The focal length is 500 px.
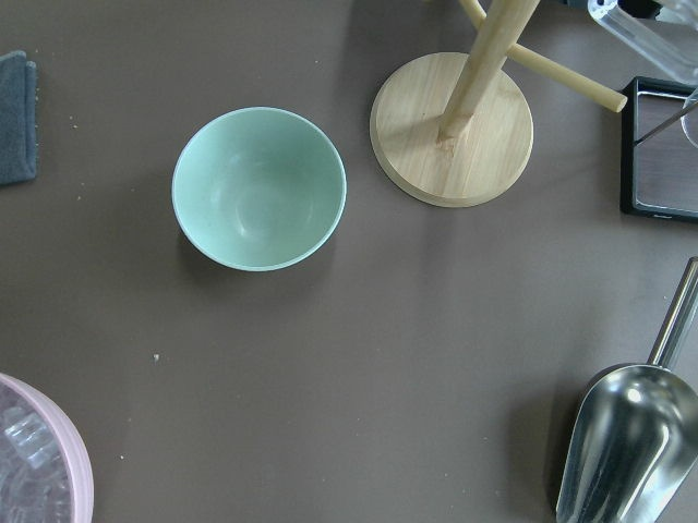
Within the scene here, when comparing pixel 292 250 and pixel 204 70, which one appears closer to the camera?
pixel 292 250

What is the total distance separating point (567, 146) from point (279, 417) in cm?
35.7

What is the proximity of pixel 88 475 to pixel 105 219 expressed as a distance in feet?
0.690

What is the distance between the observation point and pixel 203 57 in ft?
1.558

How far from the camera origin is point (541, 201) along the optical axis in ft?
1.508

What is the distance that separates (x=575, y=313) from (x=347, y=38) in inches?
13.00

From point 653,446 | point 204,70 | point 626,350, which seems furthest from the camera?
point 204,70

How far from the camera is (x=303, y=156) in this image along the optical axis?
423 millimetres

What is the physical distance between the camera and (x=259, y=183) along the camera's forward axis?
441 mm

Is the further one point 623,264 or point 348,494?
point 623,264

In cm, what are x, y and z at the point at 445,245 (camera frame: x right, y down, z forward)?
(8.4, -1.3, 44.7)

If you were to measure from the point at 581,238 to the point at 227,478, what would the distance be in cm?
36.6

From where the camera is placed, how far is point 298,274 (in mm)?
436

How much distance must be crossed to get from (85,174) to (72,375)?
0.174 m

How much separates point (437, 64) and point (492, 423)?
0.324 meters

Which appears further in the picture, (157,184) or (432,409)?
(157,184)

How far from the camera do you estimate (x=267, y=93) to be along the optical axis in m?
0.470

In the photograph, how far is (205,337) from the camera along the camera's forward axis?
42.2cm

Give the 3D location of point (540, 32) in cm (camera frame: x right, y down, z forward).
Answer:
(18.8, -22.5, 49.7)

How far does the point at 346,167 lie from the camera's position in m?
0.458

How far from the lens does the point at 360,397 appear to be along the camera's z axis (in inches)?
16.41

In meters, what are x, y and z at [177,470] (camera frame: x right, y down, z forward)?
(-0.137, 0.167, 0.399)

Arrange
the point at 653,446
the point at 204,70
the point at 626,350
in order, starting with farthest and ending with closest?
1. the point at 204,70
2. the point at 626,350
3. the point at 653,446
